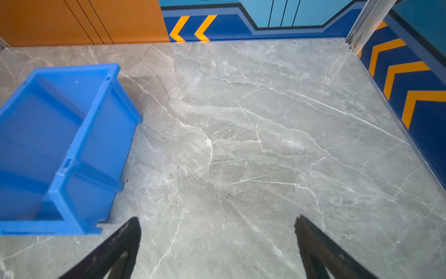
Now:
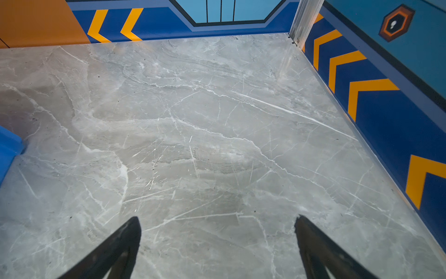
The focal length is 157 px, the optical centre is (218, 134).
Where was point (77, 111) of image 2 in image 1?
[171, 96]
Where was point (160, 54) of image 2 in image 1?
[228, 54]
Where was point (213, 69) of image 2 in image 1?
[273, 70]
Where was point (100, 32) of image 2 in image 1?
[179, 33]
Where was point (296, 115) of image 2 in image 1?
[349, 116]
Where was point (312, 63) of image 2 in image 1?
[368, 69]
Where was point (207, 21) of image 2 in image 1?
[268, 25]
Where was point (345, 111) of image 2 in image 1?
[399, 117]
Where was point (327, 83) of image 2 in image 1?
[382, 89]
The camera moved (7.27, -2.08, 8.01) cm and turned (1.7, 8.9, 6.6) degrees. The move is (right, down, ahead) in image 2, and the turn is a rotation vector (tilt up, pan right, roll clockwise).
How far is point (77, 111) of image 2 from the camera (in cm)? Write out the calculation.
Same point in image 1: (171, 96)
Lens distortion: small
With the camera's turn undone = (171, 96) rotated by (-1.7, -8.9, -6.6) degrees = (139, 106)
Parallax in x = 139 - 77 = 62 px
Pixels from centre = 139 - 218 = -79 px
Depth = (focal length * move right - pixels from centre * move ahead) / parallax = (157 * 7.27 - (-79) * 8.01) / 62 = (1141.39 - (-632.79)) / 62 = 1774.18 / 62 = 28.6 cm
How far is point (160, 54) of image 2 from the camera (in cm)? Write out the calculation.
Same point in image 1: (228, 54)
Lens distortion: small, but non-square pixels can throw off triangulation
Depth by eye ≈ 37.6 cm
